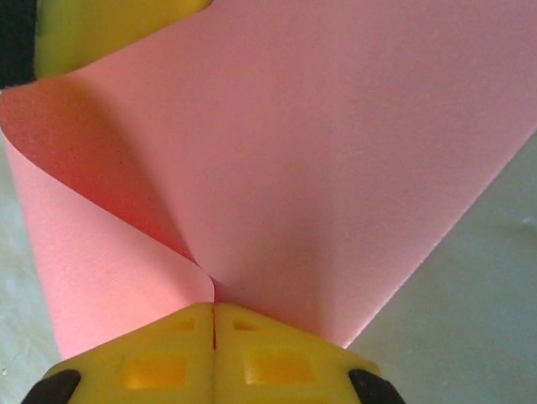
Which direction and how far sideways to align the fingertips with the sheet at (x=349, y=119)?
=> Relative to the jaws, the side-to-side position of the sheet at (x=349, y=119) is 2.4 centimeters to the right.
